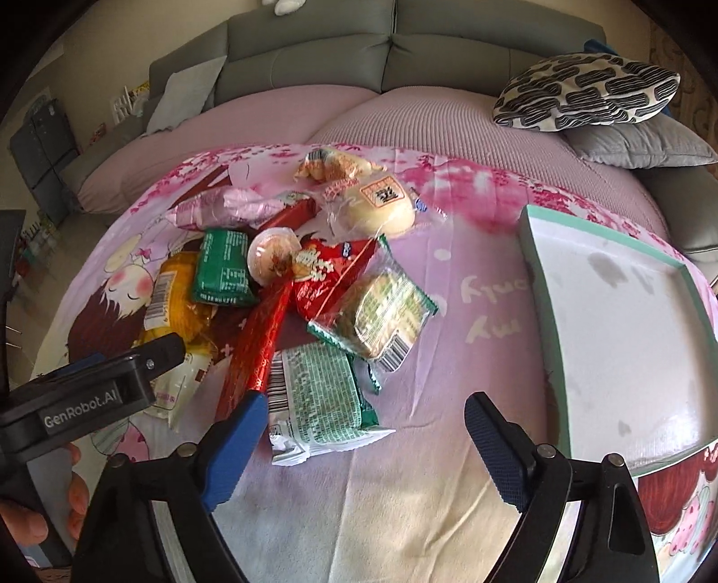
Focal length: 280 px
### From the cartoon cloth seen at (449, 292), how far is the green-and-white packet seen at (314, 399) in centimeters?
13 cm

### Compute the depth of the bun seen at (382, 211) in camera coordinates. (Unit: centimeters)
20 cm

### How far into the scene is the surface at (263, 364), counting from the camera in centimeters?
14 cm

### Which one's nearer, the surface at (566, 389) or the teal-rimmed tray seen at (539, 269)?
The surface at (566, 389)

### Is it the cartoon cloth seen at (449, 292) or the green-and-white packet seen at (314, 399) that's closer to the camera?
The green-and-white packet

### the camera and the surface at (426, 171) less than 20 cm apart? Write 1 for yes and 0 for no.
0

